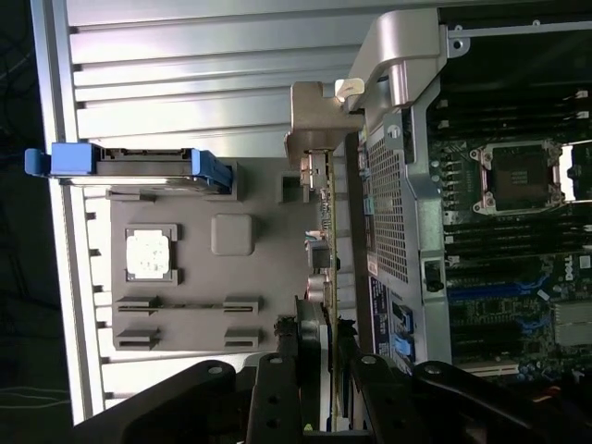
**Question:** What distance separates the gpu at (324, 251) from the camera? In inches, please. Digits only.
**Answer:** 6.2

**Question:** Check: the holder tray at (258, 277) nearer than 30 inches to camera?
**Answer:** yes

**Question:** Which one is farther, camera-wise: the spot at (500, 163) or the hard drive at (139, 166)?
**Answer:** spot at (500, 163)

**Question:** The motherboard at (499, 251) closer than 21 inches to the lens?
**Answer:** yes

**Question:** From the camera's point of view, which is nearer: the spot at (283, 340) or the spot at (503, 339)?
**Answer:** spot at (283, 340)

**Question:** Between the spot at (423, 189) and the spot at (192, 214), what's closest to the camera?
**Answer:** spot at (423, 189)

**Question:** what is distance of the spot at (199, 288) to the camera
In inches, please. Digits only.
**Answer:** 15.3

